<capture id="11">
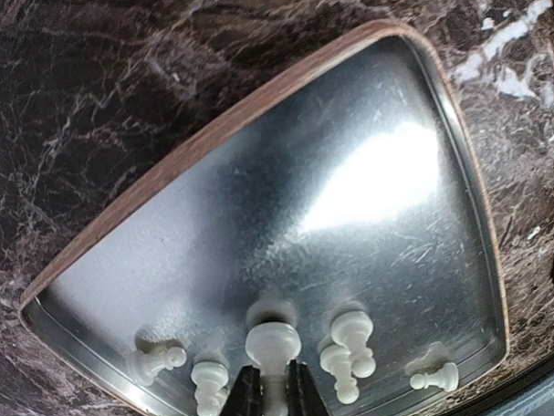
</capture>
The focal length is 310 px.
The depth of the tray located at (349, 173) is 87 millimeters.
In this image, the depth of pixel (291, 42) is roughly 74 millimeters.
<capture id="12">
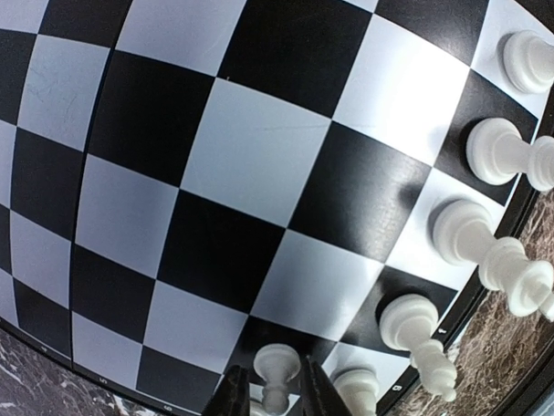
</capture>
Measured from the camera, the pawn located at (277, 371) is 91 millimeters away.
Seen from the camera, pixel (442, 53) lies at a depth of 70 millimeters.
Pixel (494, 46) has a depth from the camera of 68 millimeters.
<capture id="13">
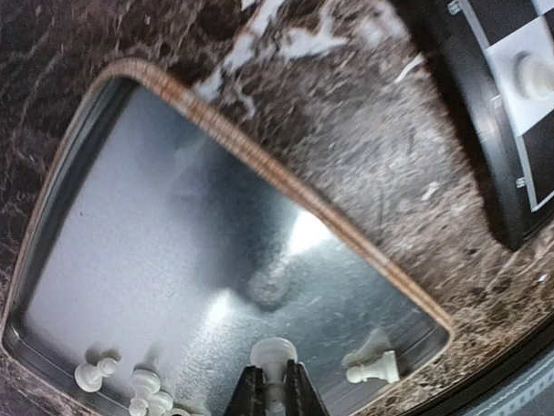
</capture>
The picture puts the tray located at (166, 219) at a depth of 102 millimeters.
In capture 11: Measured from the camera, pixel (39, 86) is 71 millimeters away.
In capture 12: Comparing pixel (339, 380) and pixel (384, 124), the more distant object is pixel (339, 380).
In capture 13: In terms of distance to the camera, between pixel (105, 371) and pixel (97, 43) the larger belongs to pixel (105, 371).
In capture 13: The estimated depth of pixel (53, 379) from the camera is 125 millimeters.
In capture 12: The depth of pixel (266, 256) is 89 millimeters.
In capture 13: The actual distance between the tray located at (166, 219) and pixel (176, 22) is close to 64 millimeters.
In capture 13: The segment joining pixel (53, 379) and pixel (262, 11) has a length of 201 millimeters.
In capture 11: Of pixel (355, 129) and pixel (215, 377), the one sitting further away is pixel (215, 377).
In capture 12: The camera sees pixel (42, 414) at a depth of 154 millimeters.
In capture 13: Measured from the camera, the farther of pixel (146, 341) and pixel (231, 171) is pixel (146, 341).
